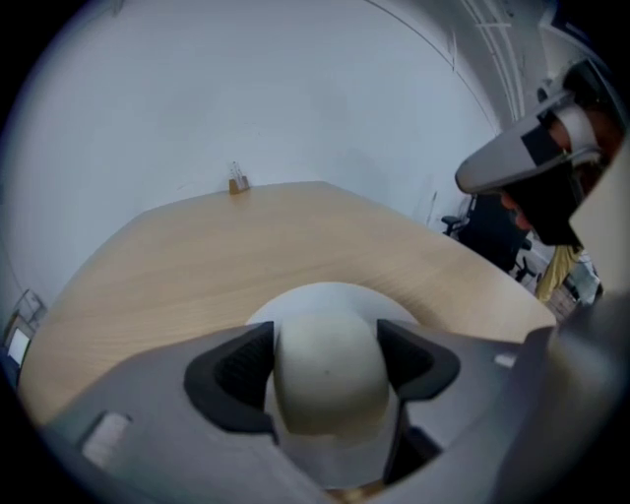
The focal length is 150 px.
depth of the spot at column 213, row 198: 51 centimeters
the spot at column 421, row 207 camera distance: 132 centimeters
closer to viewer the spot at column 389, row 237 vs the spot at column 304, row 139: the spot at column 389, row 237
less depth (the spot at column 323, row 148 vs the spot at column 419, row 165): the spot at column 323, row 148
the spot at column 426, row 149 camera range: 97 centimeters
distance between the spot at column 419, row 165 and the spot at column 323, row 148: 93 centimeters
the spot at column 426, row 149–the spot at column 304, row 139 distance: 110 centimeters
